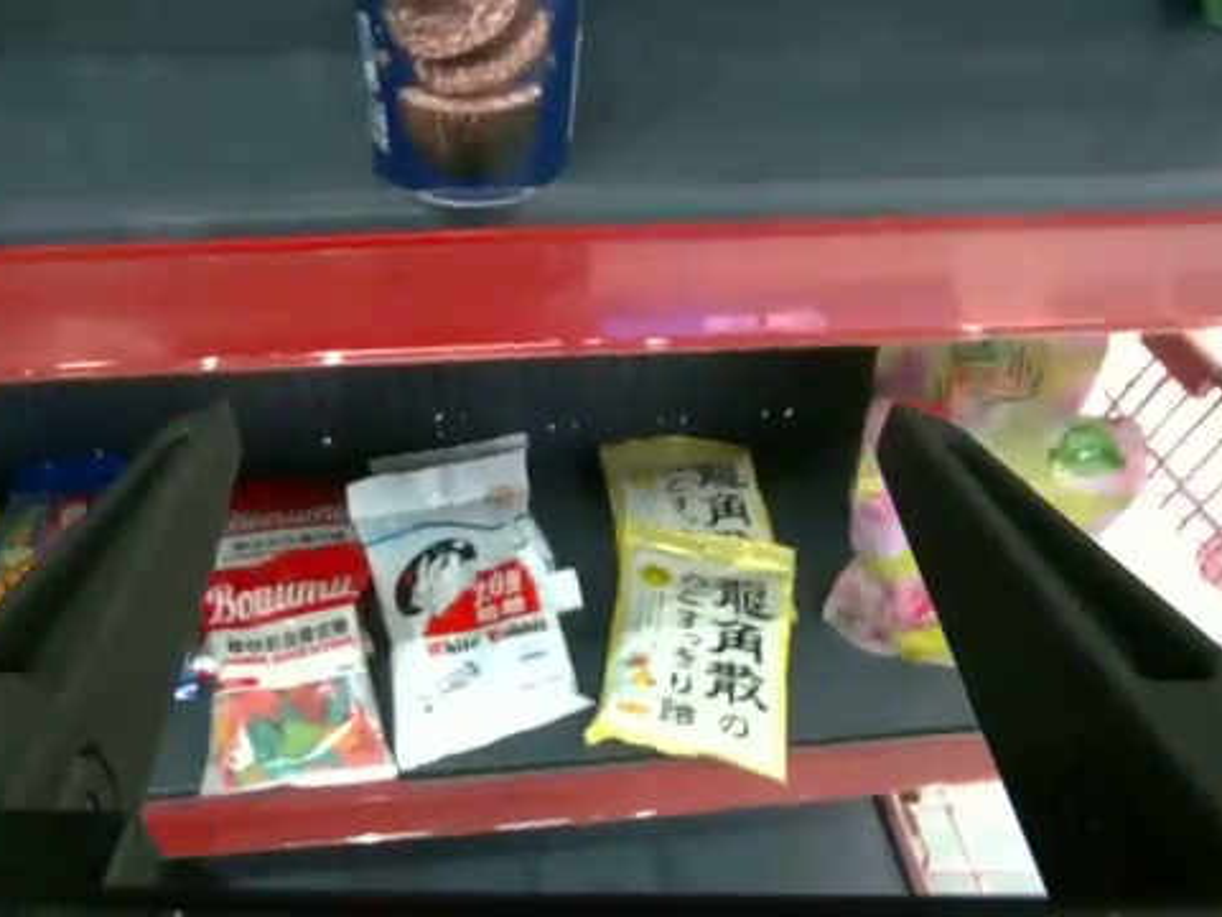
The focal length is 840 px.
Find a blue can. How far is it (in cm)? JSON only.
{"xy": [472, 103], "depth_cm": 23.6}
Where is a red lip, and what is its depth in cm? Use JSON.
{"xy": [495, 304], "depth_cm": 26.1}
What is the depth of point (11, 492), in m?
0.718
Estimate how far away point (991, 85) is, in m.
0.331
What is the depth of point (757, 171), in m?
0.271
